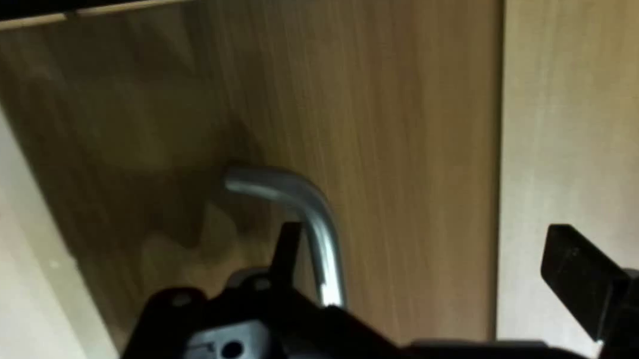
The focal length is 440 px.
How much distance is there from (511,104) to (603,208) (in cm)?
17.1

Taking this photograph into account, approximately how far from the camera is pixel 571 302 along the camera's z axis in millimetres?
135

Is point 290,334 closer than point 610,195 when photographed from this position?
Yes

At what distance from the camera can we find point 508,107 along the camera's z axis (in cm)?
46.8

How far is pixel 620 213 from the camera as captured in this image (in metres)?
0.490

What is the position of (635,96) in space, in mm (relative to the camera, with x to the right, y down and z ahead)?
(330, -87, 440)

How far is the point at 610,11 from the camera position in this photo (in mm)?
413

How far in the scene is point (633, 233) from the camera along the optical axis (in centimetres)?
49.7

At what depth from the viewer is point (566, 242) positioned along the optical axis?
141 mm

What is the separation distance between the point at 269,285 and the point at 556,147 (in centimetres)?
46.0

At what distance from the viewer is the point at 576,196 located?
491 millimetres

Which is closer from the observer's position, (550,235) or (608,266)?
(608,266)

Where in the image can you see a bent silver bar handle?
[320, 231]

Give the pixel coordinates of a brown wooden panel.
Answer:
(403, 125)

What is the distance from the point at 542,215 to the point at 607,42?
0.656ft

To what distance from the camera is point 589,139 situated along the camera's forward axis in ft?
1.526

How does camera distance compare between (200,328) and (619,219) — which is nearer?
(200,328)

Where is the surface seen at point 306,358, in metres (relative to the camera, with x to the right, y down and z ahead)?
(-0.003, 0.037, 0.090)

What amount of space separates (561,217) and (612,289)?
438 mm
